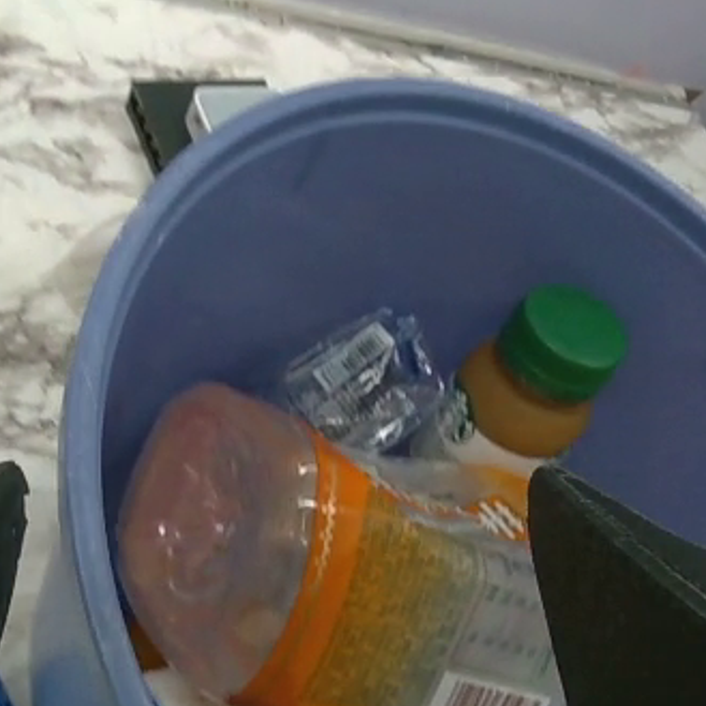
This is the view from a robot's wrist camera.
Question: So in this shot, is the orange label seen at (331, 584) right or left of the green cap seen at (533, 380)?
Answer: Left.

Question: The green cap seen at (533, 380) is where the orange label seen at (331, 584) needs to go. Does it have to move closer to the camera or farther from the camera?
Answer: Farther.

Question: Toward the orange label seen at (331, 584), does the green cap seen at (533, 380) need to move up or down in the image?
Answer: Down.

